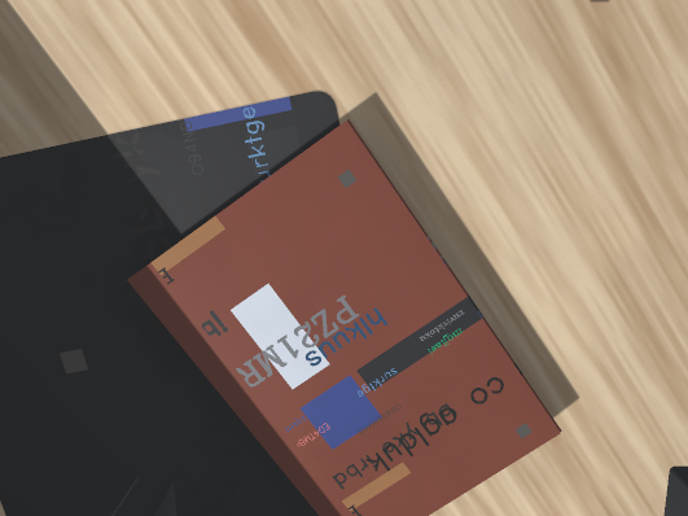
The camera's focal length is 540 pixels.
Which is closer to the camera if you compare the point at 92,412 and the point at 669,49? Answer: point at 669,49
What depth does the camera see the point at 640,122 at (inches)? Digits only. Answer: 9
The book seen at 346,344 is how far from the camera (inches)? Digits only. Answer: 10
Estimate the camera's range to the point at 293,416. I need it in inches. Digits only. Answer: 10
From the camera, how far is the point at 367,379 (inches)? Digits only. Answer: 10
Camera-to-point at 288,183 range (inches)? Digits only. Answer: 9
